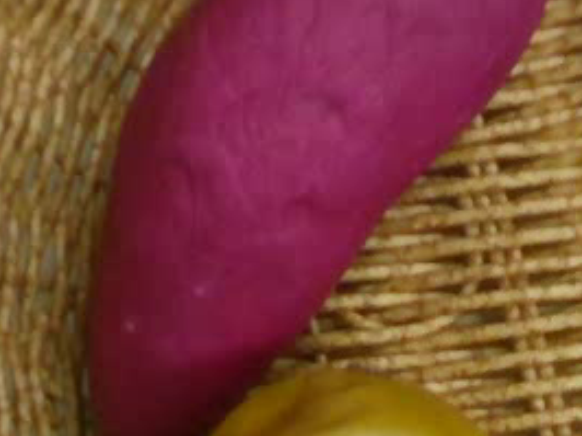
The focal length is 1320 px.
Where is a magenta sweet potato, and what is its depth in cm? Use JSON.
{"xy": [318, 128], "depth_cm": 19.3}
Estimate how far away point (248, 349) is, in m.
0.20
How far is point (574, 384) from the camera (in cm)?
22.6
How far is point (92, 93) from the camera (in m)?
0.23
